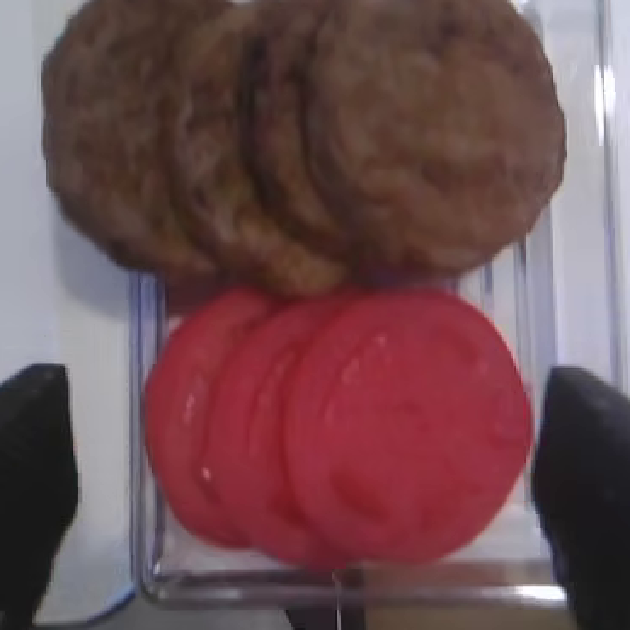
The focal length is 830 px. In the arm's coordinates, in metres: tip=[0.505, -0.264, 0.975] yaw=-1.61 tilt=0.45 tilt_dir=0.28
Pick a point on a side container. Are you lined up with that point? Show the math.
Side container: at (578, 131)
Spot straight below the gripper: (362, 365)
Gap right in the image ≈ 0.066 m
Gap up in the image ≈ 0.073 m
Image right, in the arm's axes = (cos(yaw), sin(yaw)) = (cos(-1.61), sin(-1.61)) = (-0.039, -0.999)
Image up, in the arm's axes = (-sin(yaw), cos(yaw)) = (0.999, -0.039)
Move = gap right × image right + gap up × image up = 0.066 × (-0.039, -0.999) + 0.073 × (0.999, -0.039) = (0.070, -0.069) m
Target = tip + move = (0.505, -0.264) + (0.070, -0.069) = (0.575, -0.333) m
Distance to move = √(0.070² + (-0.069)²) = 0.098 m
Lined up (within 0.02 m)? 0.098 ≥ 0.02, so no
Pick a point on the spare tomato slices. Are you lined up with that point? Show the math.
Spare tomato slices: at (348, 419)
Spot straight below the gripper: (362, 365)
Gap right in the image ≈ -0.003 m
Gap up in the image ≈ -0.014 m
Image right, in the arm's axes = (cos(yaw), sin(yaw)) = (cos(-1.61), sin(-1.61)) = (-0.039, -0.999)
Image up, in the arm's axes = (-sin(yaw), cos(yaw)) = (0.999, -0.039)
Move = gap right × image right + gap up × image up = -0.003 × (-0.039, -0.999) + (-0.014) × (0.999, -0.039) = (-0.014, 0.004) m
Target = tip + move = (0.505, -0.264) + (-0.014, 0.004) = (0.491, -0.260) m
Distance to move = √((-0.014)² + 0.004²) = 0.015 m
Lined up (within 0.02 m)? 0.015 < 0.02, so yes
